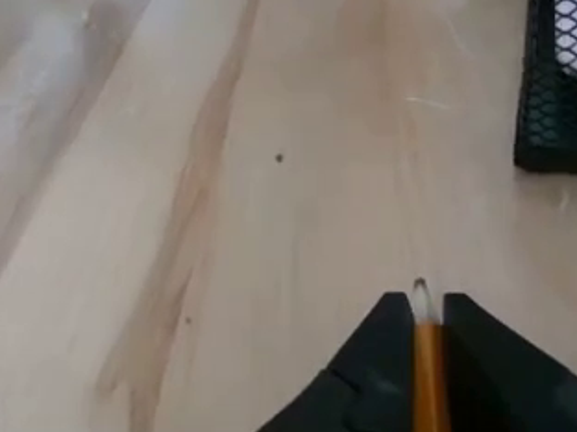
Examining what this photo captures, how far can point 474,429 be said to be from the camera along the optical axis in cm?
7.6

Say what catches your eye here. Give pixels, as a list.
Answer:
- orange pencil (422, 366)

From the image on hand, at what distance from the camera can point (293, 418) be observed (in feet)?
0.21

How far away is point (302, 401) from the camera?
0.07 metres

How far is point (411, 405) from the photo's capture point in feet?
0.23

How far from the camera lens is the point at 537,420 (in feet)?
0.20

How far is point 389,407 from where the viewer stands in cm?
6.4

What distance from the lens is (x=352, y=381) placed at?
0.07 m
